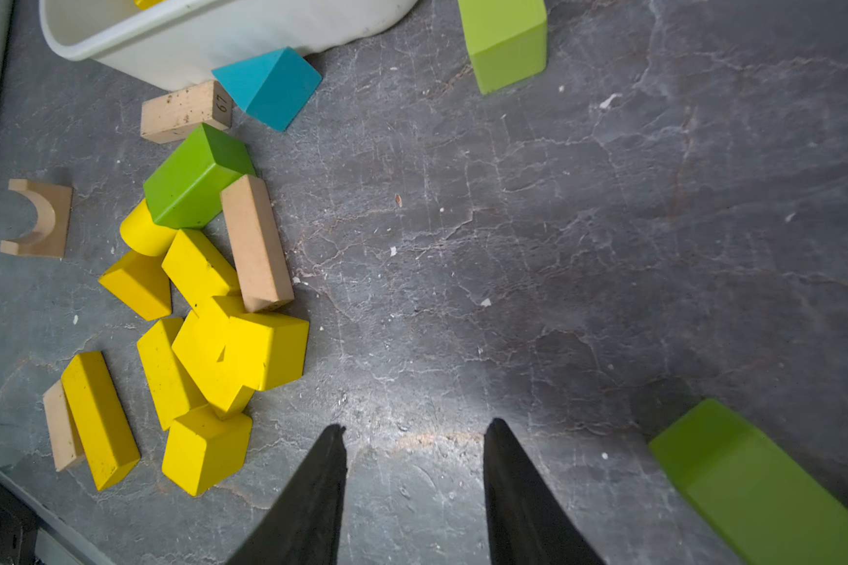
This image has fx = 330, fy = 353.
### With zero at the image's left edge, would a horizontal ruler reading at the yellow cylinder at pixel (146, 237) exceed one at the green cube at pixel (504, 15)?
no

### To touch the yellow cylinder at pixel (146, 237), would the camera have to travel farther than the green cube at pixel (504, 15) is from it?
yes

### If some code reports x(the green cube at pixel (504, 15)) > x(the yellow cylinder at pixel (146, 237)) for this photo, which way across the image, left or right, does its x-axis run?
right

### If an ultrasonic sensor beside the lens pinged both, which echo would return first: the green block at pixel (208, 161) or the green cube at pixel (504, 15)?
the green cube

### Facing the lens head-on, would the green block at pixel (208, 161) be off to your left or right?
right

